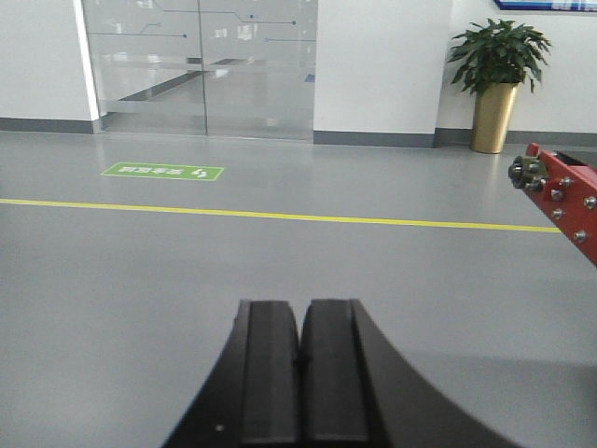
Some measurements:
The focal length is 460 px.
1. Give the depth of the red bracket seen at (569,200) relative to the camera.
77.1 cm.
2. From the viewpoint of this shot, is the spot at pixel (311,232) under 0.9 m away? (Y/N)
N.
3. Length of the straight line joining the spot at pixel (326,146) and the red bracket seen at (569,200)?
285.5 cm.
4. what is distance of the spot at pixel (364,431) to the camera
9.2 cm.
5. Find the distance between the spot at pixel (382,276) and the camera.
183.0 cm.
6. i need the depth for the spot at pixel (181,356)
140.0 cm.
